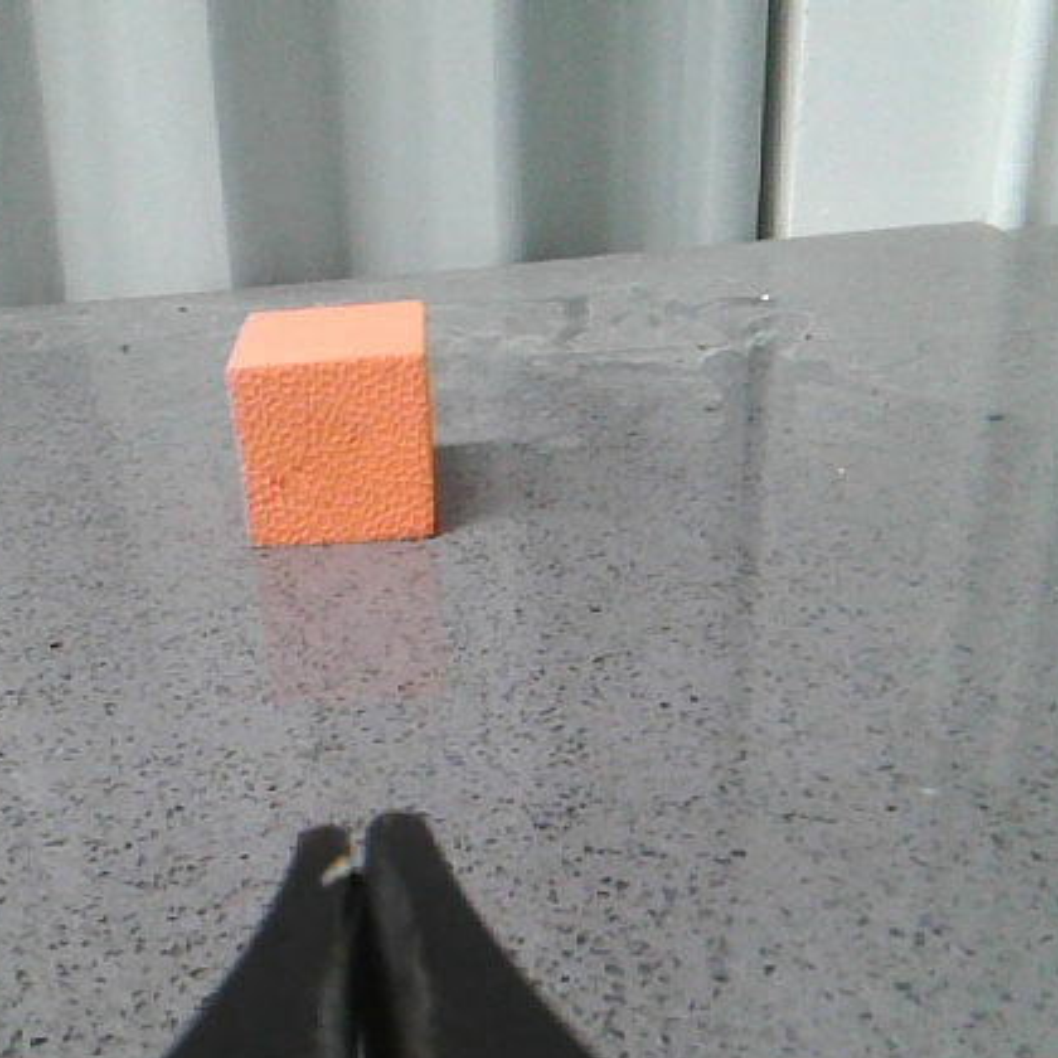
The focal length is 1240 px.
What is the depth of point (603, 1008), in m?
0.210
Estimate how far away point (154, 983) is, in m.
0.224
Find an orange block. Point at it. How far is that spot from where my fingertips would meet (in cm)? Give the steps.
Where the fingertips would meet: pixel (389, 915), depth: about 11.7 cm
Orange block: pixel (328, 379), depth: about 36.6 cm
Forward = object depth - fingertip depth = 36.6 - 11.7 = 24.9 cm
Right of the fingertips: about -1.1 cm
Down from the fingertips: about -9.0 cm
Straight-line distance = sqrt(forward^2 + right^2 + down^2) = sqrt(24.9^2 + (-1.1)^2 + (-9.0)^2) = 26.5 cm
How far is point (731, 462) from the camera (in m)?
0.422
